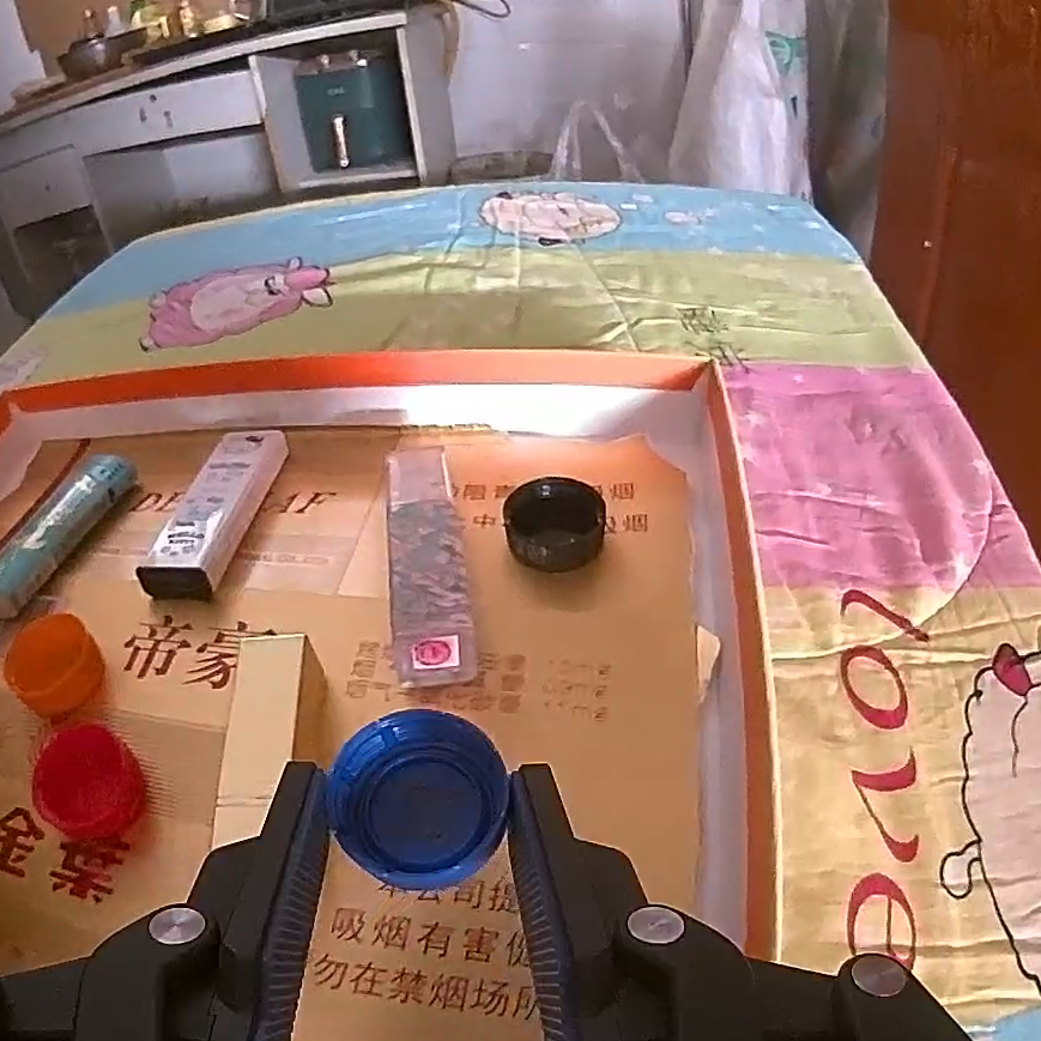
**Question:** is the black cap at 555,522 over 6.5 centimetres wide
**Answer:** no

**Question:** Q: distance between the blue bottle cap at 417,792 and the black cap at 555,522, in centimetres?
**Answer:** 11.0 centimetres

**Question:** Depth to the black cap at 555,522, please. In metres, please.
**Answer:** 0.210 metres

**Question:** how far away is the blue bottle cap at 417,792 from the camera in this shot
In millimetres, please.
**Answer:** 123 millimetres

